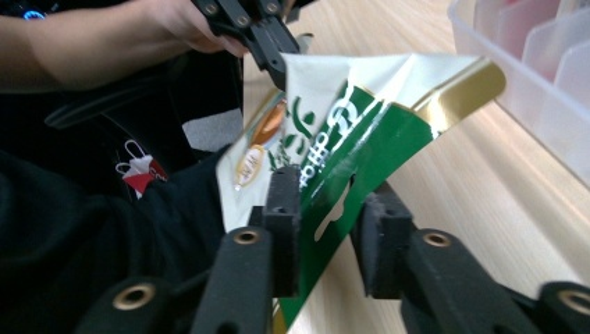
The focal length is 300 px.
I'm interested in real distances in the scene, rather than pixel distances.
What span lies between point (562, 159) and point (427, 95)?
13.9 cm

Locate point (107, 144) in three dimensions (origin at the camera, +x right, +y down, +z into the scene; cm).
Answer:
(-72.4, -8.8, 116.7)

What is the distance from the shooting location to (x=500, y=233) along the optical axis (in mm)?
158

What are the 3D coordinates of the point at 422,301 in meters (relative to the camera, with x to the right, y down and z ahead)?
(0.026, 0.027, 0.061)

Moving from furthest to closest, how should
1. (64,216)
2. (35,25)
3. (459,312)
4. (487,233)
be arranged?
(35,25)
(64,216)
(487,233)
(459,312)

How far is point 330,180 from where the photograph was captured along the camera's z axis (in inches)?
3.80

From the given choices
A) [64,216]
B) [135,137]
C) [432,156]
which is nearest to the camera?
[432,156]

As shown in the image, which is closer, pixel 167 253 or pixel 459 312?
pixel 459 312

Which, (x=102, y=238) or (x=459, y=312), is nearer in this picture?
(x=459, y=312)

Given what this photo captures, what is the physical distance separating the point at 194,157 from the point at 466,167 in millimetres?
426

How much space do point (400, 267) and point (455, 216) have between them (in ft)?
0.395

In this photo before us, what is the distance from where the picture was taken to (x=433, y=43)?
281 mm

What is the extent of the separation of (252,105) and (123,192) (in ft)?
3.676

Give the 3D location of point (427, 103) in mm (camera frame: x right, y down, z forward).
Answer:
(35, -17, 79)

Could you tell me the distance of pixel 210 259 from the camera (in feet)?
0.985

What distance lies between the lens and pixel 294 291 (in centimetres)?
7.6

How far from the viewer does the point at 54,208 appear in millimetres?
262

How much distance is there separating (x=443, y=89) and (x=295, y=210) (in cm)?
5.0

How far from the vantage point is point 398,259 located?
0.073 metres

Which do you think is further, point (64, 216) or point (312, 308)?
point (64, 216)

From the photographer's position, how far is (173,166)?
49.6 centimetres

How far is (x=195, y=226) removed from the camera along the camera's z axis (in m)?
0.324

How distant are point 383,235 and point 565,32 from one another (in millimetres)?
163
